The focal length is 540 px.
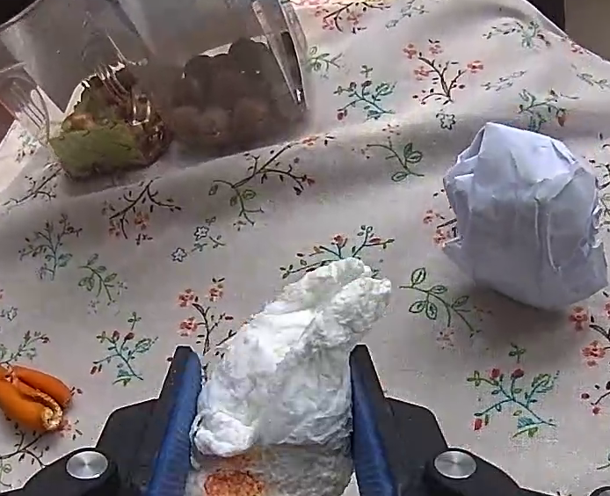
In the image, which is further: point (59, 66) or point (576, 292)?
point (59, 66)

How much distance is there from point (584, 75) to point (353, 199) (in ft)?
0.589

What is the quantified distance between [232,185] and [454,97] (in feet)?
0.473

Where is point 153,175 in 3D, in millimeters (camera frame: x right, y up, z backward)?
(-100, 48, -347)

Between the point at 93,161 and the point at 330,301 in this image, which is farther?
the point at 93,161

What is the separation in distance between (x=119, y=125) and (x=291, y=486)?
289 millimetres

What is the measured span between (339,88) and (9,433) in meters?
0.297

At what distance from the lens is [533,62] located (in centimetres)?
30.8

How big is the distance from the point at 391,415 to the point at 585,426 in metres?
0.151

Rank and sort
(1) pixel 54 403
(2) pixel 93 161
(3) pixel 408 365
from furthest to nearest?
1. (2) pixel 93 161
2. (1) pixel 54 403
3. (3) pixel 408 365

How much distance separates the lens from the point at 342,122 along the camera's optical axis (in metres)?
0.327

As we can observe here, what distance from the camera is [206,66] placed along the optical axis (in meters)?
0.294

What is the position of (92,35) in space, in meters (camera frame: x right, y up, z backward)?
(-0.124, 0.125, -0.285)

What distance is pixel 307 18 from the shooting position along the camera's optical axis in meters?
0.382

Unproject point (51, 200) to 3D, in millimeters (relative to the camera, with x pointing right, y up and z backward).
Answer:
(-188, 35, -371)

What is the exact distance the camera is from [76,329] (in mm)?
298

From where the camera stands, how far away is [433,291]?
25.1 cm

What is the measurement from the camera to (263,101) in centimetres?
32.3

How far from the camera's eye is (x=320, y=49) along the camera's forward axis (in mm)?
369

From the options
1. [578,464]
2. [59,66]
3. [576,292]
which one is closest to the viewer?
[578,464]

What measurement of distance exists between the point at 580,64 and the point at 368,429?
333 millimetres

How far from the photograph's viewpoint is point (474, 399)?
21.8 centimetres

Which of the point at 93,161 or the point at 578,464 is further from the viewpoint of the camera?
the point at 93,161
